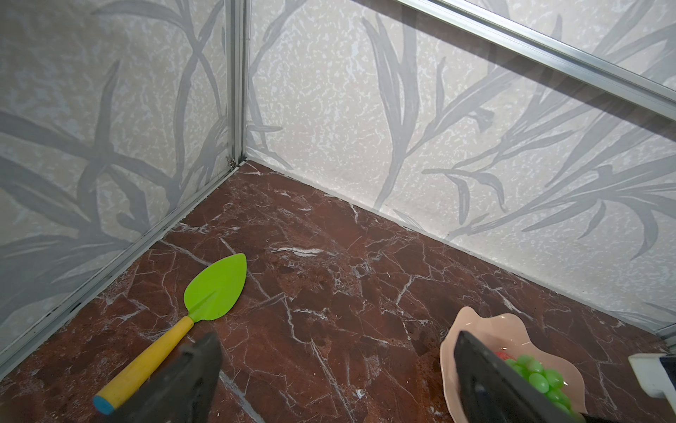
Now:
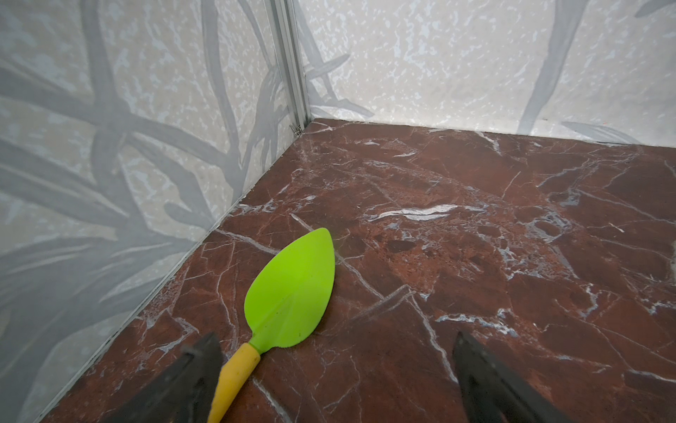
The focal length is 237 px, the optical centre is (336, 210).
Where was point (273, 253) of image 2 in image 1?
[205, 264]
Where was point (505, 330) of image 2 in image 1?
[323, 317]
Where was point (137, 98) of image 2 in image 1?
[121, 142]
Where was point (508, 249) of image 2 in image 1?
[339, 279]
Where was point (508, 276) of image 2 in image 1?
[334, 292]
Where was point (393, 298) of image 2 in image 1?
[275, 298]
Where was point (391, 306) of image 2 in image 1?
[273, 302]
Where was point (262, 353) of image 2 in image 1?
[195, 322]
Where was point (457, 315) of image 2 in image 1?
[304, 309]
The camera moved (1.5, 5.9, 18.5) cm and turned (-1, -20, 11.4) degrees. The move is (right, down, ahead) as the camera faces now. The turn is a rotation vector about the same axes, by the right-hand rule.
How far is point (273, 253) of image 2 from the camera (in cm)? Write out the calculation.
Same point in image 1: (205, 264)
Lens distortion: small
Without the rotation = (205, 264) rotated by (1, 20, -11.4) degrees = (309, 268)
Parallax in x = 309 - 273 = 36 px
Pixels from centre = 309 - 336 = -27 px
Depth = (focal length * move right - pixels from centre * move ahead) / parallax = (237 * 1.5 - (-27) * 18.5) / 36 = (355.5 - (-499.5)) / 36 = 855 / 36 = 23.8 cm
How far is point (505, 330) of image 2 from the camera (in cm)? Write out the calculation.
Same point in image 1: (323, 317)
Lens distortion: small, but non-square pixels can throw off triangulation
Estimated depth: about 17.4 cm
